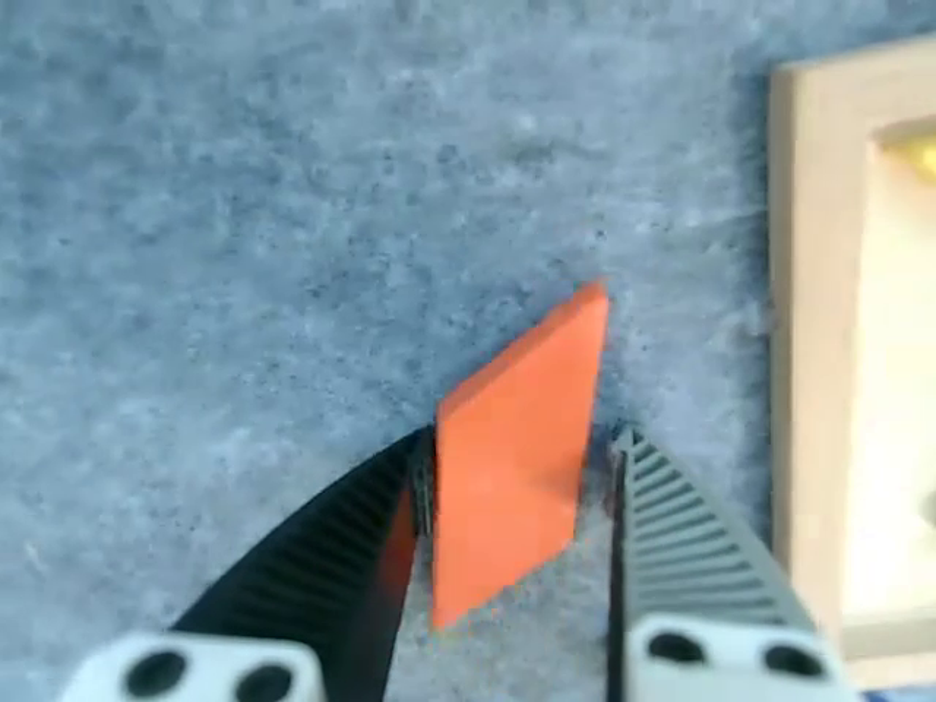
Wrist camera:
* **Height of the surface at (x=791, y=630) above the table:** 4.4 cm
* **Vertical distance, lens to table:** 9.9 cm
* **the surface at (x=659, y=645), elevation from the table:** 4.5 cm
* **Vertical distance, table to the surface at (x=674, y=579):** 3.5 cm
